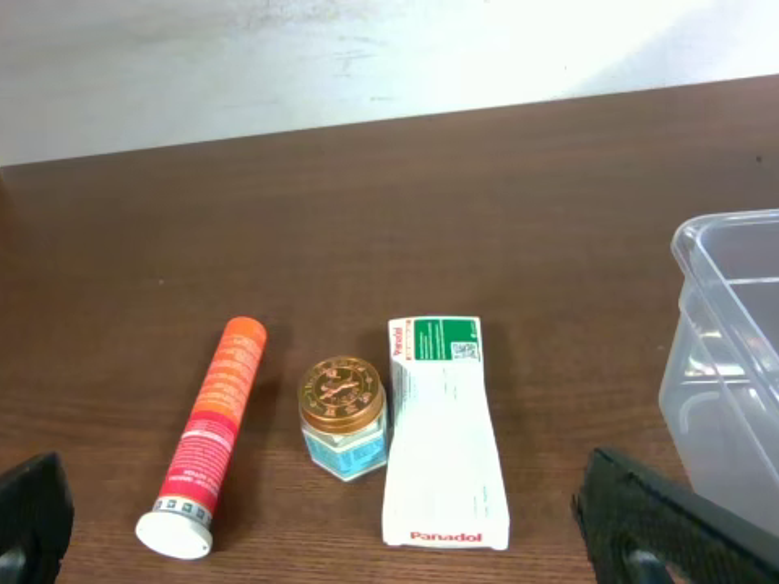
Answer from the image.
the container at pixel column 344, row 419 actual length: 6.0 centimetres
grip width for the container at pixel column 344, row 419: 4.0 centimetres
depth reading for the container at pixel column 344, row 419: 23.5 centimetres
